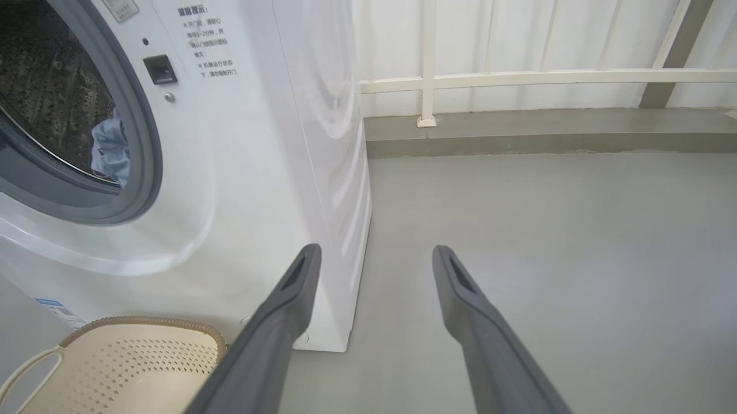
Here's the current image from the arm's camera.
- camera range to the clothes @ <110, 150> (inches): 14
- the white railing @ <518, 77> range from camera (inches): 34
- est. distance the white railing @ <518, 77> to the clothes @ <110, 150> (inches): 40
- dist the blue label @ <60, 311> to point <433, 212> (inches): 32
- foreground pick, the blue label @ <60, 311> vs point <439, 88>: blue label @ <60, 311>
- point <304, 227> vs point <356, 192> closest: point <304, 227>
